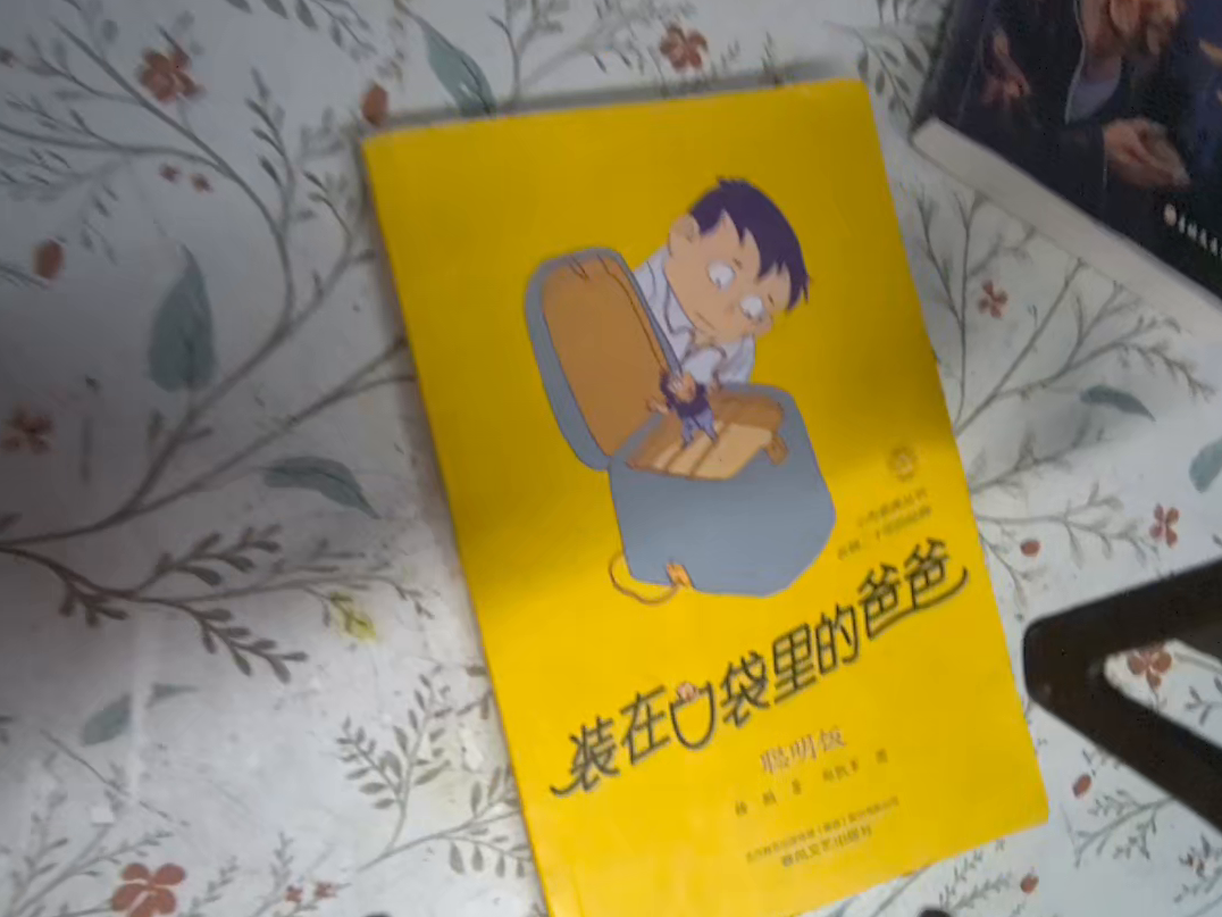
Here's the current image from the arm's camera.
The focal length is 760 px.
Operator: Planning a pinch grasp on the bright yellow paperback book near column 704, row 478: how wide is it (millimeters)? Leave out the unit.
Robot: 146
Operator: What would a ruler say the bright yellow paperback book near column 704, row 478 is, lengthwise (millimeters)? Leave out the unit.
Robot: 212
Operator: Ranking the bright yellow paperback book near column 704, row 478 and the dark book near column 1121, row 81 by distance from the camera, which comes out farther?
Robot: dark book
